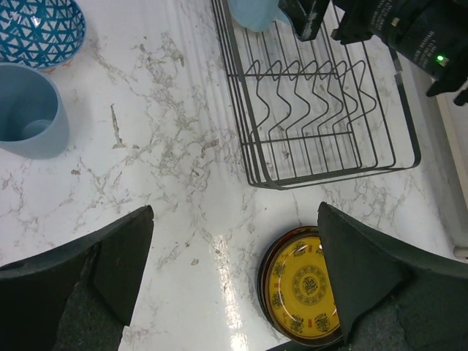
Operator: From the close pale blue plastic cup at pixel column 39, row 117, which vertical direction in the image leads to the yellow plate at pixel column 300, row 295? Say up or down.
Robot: down
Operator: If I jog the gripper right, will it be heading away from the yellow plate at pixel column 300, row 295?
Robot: no
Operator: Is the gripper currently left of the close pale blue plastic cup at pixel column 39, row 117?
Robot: no
